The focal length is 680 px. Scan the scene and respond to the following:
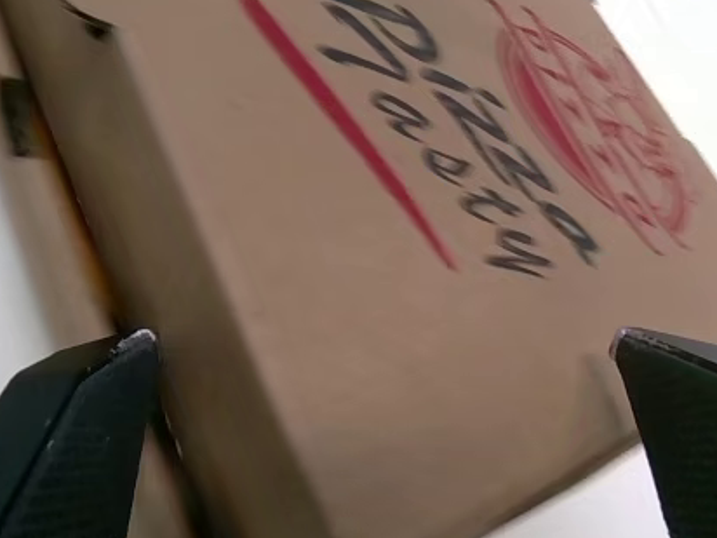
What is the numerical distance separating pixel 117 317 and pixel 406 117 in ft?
0.200

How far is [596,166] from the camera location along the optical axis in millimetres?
162

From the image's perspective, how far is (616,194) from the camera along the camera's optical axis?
160 mm

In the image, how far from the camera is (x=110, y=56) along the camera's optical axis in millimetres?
97

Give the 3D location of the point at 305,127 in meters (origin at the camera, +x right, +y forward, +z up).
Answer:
(-0.009, 0.106, 0.022)

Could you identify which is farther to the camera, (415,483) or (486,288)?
(486,288)

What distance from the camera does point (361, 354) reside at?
88 mm

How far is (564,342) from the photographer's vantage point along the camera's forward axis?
0.114 m

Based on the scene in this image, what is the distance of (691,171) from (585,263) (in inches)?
3.39

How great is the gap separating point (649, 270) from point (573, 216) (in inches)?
0.92

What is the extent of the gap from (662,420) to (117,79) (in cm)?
8.9

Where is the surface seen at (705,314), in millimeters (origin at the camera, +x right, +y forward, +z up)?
(76, 153, -10)

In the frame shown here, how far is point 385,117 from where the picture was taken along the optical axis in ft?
0.394

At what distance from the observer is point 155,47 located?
96mm

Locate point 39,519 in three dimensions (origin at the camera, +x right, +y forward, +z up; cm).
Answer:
(-3.0, 6.1, -2.3)

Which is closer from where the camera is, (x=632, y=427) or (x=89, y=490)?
(x=89, y=490)

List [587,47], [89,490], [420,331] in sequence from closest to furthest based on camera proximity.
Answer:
1. [89,490]
2. [420,331]
3. [587,47]

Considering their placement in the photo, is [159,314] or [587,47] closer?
[159,314]

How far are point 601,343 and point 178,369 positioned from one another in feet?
0.237

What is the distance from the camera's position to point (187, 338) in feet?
0.305

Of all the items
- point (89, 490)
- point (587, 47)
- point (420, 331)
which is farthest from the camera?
point (587, 47)

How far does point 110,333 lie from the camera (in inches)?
4.28
